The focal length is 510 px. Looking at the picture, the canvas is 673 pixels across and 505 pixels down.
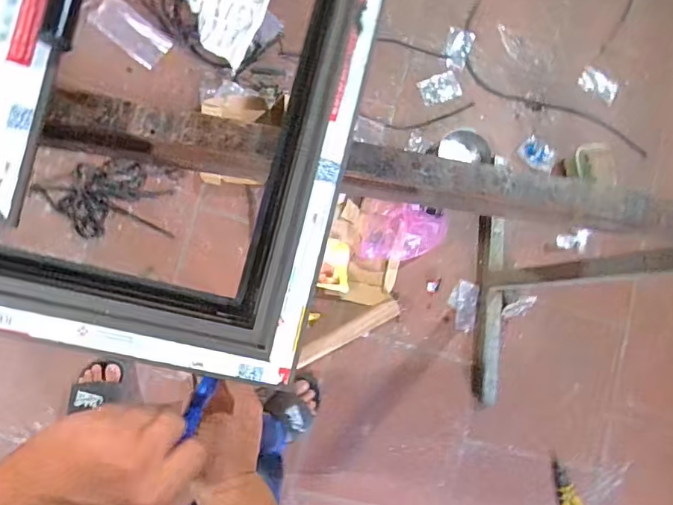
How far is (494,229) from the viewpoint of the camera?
1.315 m

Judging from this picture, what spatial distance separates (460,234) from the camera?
1.313 metres

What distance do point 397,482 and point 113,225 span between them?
0.947 m

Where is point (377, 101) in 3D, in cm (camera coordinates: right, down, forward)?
(10.9, -39.8, 134.1)

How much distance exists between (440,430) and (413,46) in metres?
1.011

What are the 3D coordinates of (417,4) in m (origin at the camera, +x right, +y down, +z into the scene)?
(0.224, -0.679, 1.389)

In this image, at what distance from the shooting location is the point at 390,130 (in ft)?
4.377

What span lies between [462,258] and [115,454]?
109.3 cm

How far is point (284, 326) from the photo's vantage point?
0.373 metres

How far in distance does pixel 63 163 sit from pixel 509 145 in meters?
1.110

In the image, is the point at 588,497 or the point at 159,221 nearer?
the point at 159,221

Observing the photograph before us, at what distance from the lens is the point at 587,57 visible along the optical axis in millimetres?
1443

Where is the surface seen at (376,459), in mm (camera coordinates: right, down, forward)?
(101, 524, 1292)

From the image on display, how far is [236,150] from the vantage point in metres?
0.437

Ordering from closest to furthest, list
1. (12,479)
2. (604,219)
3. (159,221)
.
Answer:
(12,479) < (604,219) < (159,221)

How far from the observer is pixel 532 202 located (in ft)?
1.576

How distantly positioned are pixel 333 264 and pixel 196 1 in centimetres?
69.2

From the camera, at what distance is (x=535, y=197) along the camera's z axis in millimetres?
479

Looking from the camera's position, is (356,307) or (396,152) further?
(356,307)

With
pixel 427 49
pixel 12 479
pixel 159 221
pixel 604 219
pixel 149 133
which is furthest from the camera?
pixel 427 49

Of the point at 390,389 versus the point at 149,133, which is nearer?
the point at 149,133

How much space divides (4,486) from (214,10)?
1169 millimetres

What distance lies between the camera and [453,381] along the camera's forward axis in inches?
51.52
